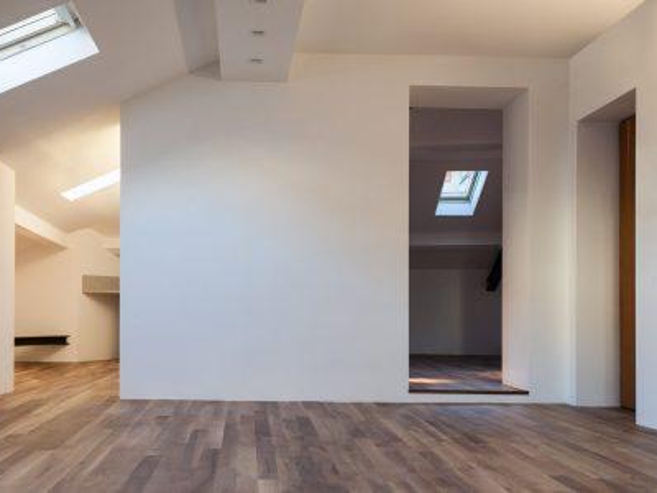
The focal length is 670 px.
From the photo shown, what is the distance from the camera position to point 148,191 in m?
6.05

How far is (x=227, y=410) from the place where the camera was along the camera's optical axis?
18.1ft

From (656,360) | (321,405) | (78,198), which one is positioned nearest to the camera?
(656,360)

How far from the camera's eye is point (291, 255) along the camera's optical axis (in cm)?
613

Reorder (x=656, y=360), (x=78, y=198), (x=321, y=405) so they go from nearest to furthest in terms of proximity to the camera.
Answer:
(x=656, y=360) < (x=321, y=405) < (x=78, y=198)

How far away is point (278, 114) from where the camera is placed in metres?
6.20

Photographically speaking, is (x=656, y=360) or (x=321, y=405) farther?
(x=321, y=405)

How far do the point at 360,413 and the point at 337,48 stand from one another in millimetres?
3223

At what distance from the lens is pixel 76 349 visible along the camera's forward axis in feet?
32.1

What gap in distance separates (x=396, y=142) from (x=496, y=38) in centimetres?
121

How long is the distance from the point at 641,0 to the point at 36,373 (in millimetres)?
7553

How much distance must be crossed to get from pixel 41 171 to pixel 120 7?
9.95ft

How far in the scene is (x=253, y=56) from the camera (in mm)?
5516

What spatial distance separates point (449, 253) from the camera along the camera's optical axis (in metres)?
10.5

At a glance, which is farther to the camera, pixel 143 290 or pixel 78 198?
pixel 78 198

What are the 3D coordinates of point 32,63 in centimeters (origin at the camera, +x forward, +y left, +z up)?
(480, 222, 138)

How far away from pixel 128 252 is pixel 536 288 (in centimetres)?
373

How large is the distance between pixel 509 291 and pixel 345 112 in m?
2.33

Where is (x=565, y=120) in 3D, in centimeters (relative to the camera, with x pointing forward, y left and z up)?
(647, -217, 116)

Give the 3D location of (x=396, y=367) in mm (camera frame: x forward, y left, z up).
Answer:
(6166, -606, -1092)

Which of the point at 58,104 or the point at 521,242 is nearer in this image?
the point at 58,104

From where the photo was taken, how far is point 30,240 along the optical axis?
30.3 ft

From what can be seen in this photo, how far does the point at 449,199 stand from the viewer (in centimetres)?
1000
